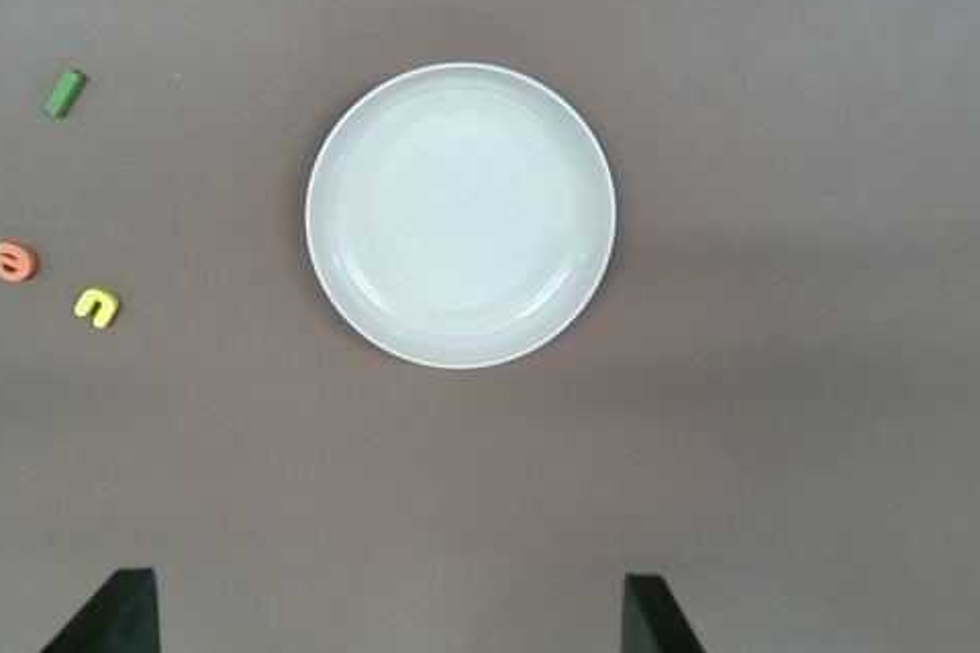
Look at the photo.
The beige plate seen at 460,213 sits 52.2 centimetres from the camera.
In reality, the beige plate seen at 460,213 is 19.9 centimetres wide.
